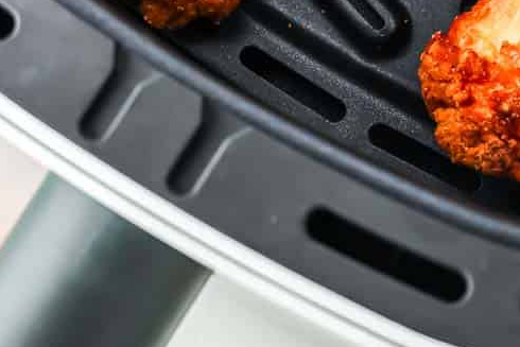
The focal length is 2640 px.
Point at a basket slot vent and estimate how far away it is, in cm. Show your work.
Location: (386, 256)
Endpoints: (307, 218), (467, 292)
Apparent size = sqrt((467 - 307)^2 + (292 - 218)^2) = 176 px
Real size: about 3.7 cm
Distance = focal length * real size / apparent size = 2640 * 3.7 / 176 = 55.5 cm
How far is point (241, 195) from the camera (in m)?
0.543
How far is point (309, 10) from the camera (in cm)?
66.4
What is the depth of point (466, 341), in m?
0.540
